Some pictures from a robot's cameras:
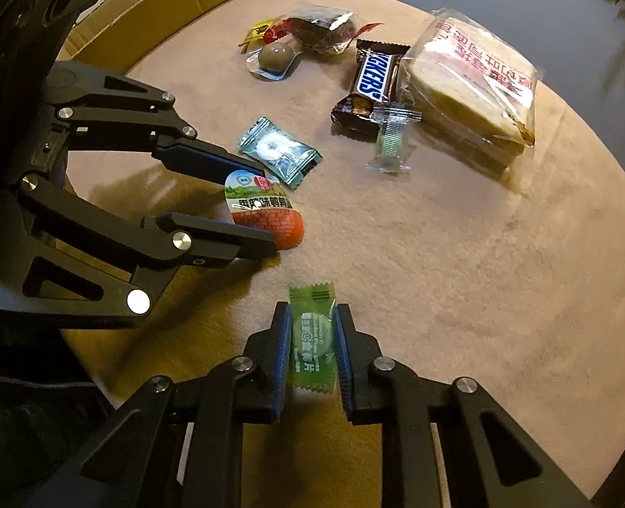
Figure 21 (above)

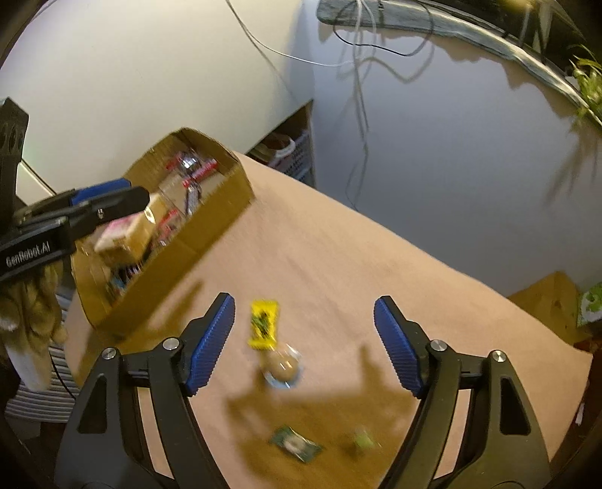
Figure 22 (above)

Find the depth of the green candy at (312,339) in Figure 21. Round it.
~11 cm
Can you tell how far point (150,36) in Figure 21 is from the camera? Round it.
~17 cm
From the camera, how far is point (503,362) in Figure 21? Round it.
~11 cm
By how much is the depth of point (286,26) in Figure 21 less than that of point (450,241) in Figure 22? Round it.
51 cm
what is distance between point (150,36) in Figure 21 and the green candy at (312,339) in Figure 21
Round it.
~31 cm
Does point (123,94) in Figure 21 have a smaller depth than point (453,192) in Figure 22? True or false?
true
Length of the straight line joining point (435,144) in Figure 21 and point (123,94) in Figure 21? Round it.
~17 cm
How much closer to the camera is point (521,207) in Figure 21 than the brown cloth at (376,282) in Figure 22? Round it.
8 cm
